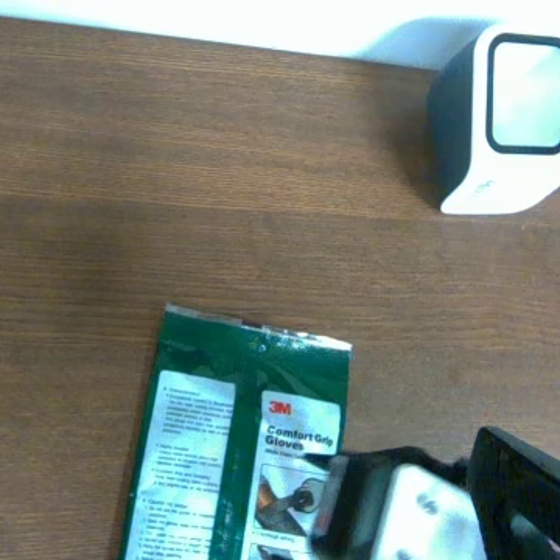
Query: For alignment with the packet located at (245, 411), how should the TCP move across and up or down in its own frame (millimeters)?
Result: right 14 / down 158
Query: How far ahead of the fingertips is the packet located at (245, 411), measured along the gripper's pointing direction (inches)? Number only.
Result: 7.8
